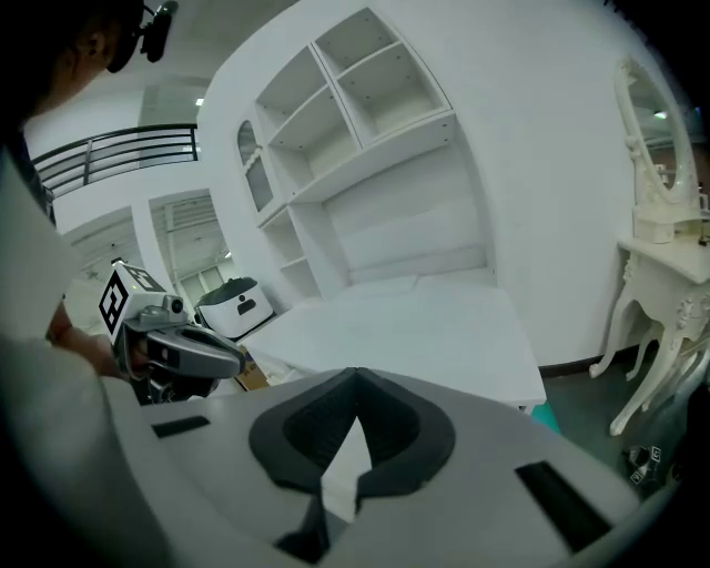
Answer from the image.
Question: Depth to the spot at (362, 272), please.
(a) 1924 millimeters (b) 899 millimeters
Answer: (b)

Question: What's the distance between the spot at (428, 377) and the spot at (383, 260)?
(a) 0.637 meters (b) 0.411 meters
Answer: (a)

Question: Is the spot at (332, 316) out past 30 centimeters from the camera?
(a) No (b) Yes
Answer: (b)

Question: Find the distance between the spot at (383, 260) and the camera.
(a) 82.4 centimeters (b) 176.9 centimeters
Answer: (a)

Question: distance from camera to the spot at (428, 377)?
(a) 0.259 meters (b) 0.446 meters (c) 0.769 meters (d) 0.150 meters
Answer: (a)

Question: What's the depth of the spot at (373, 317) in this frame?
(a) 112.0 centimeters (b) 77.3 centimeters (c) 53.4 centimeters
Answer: (c)

